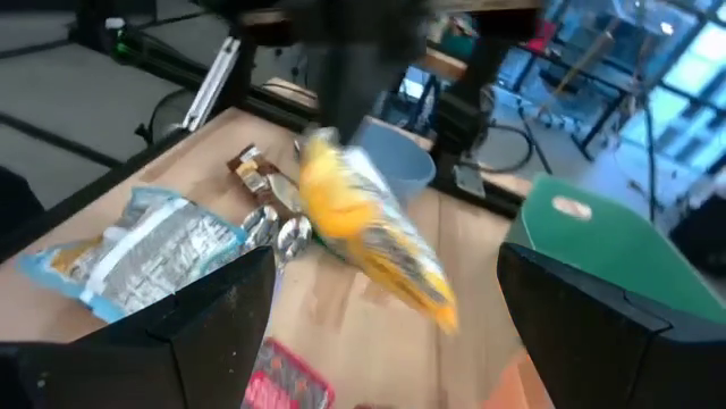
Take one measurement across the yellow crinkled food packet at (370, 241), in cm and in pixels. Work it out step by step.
True size ≈ 3.0 cm
Opposite edges: (347, 258), (406, 216)
Size in pixels = √((406 − 347)² + (258 − 216)²) = 72 px
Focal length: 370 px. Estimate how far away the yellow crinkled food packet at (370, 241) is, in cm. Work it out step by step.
Depth = focal length × true size / size in pixels = 370 × 3.0 / 72 = 15.4 cm
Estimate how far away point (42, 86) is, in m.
1.87
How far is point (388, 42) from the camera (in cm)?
17.6
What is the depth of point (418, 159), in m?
0.55
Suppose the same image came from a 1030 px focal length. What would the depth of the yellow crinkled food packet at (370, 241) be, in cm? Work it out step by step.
Depth = focal length × true size / size in pixels = 1030 × 3.0 / 72 = 42.9 cm
